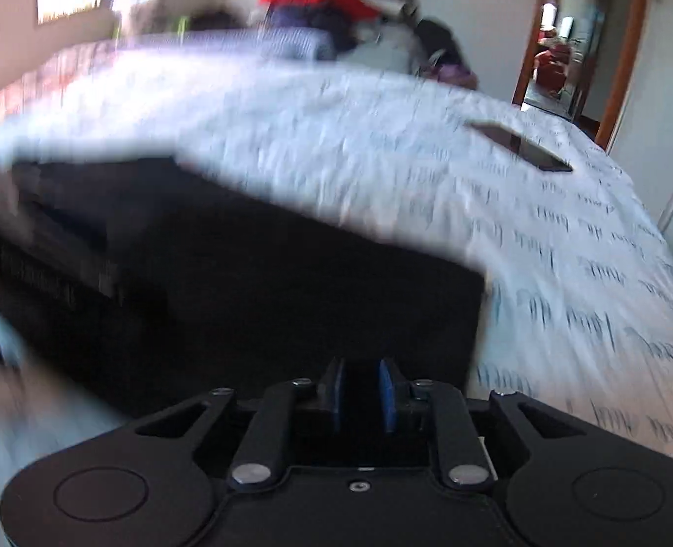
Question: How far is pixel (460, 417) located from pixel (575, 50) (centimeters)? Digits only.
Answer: 454.4

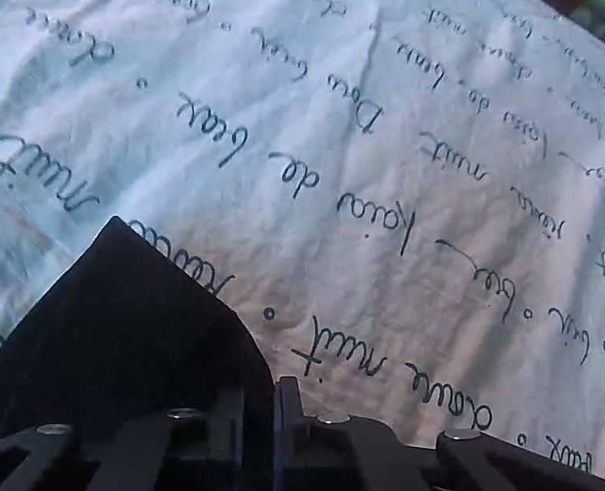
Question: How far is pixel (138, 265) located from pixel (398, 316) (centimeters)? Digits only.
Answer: 10.9

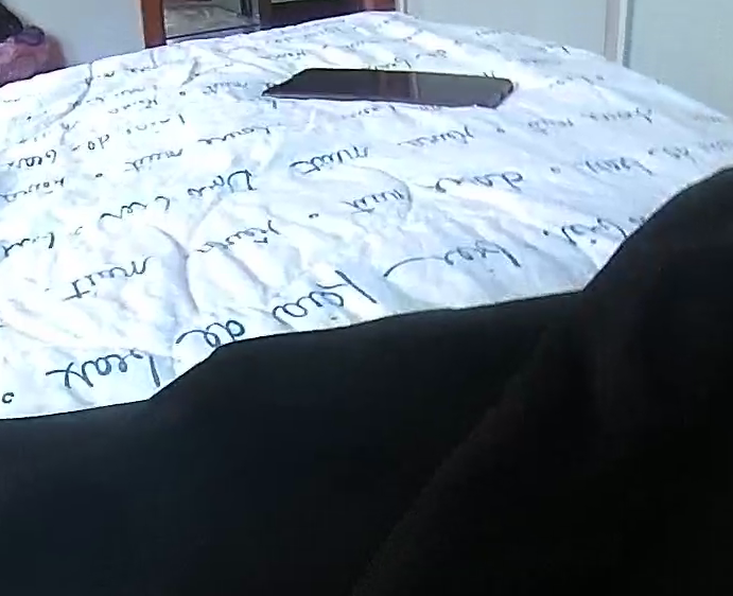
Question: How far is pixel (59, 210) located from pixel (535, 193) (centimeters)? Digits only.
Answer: 23.0

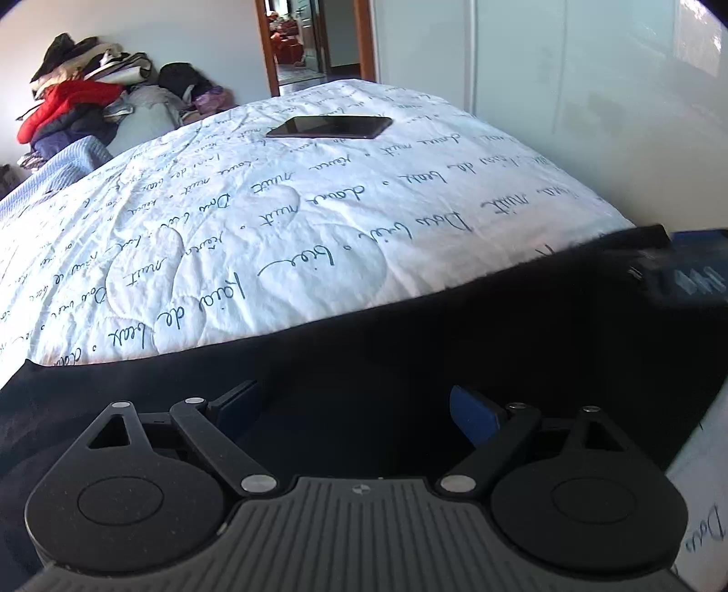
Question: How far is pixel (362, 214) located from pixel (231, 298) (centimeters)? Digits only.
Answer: 11.3

